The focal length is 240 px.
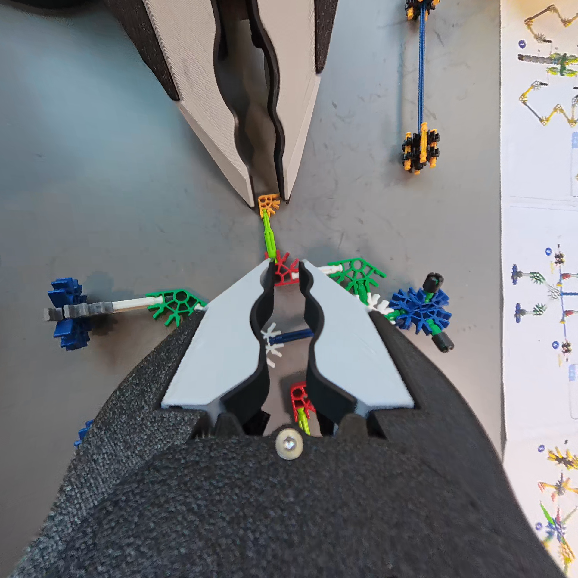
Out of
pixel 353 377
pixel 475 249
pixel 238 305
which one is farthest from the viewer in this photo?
pixel 475 249

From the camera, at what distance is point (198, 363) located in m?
0.075

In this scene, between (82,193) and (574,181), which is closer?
(82,193)

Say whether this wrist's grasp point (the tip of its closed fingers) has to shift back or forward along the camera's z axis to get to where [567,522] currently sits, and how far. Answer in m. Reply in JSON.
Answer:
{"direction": "forward", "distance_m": 0.047}

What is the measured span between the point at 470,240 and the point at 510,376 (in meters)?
0.114

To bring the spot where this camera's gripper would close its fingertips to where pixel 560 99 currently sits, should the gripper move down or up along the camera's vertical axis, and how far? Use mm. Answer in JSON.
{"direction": "up", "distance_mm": 144}

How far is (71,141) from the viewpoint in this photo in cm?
14.7

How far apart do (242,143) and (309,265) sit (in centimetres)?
10.2

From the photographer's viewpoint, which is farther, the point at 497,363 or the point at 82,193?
the point at 497,363

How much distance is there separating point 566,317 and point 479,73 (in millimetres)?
211

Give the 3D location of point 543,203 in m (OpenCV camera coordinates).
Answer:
(0.209, -0.070, 0.200)

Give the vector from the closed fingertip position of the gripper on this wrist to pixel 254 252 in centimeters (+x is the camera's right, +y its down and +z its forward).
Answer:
(-2.3, -1.0, 1.1)

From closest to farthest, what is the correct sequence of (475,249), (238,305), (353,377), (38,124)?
(353,377), (238,305), (38,124), (475,249)

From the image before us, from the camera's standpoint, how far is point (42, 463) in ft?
0.465

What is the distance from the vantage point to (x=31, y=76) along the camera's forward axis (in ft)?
0.471

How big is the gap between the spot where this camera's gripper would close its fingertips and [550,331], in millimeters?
226

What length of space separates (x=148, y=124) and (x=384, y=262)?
182 millimetres

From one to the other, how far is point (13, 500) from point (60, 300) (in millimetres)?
127

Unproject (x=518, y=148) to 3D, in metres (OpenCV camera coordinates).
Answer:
(0.186, -0.114, 0.197)

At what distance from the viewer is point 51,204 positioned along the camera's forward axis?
0.475 ft

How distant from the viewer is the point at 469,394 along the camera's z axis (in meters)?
0.188

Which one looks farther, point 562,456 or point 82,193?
point 562,456

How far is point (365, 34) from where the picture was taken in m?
0.177

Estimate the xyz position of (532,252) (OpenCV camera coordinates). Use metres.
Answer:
(0.199, -0.030, 0.198)

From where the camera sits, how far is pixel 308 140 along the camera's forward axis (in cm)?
17.0

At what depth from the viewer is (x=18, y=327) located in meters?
0.141

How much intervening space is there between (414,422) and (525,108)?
278mm
